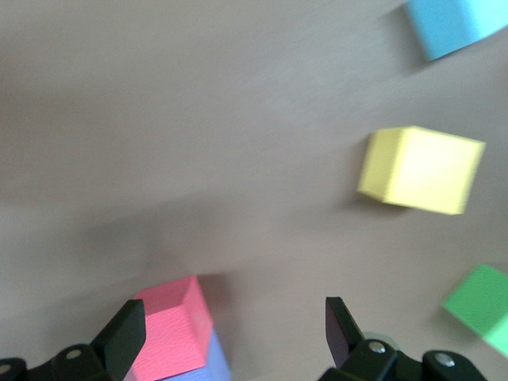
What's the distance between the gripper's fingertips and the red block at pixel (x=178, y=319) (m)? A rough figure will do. 0.11 metres
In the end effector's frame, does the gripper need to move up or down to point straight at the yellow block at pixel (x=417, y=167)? Up
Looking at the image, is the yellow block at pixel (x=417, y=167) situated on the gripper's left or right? Right
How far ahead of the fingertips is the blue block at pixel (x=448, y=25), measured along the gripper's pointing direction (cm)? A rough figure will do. 11 centimetres
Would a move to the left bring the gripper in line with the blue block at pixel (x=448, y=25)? No
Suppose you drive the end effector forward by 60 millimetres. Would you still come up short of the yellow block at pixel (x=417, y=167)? Yes
